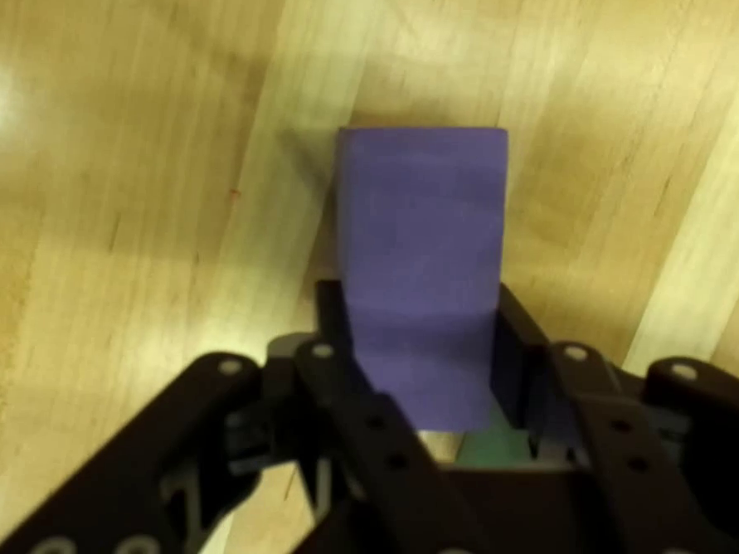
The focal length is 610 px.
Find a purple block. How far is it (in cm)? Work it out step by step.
Location: (424, 214)
Edges: (339, 274), (499, 282)
Span in the image = √((499 - 339)² + (282 - 274)²) = 160 px
Real span ≈ 4.0 cm
Distance from the camera = focal length · real span / span in the image = 610 · 4.0 / 160 = 15.2 cm
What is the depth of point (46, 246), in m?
0.184
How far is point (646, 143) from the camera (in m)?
0.185
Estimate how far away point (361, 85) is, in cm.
17.7
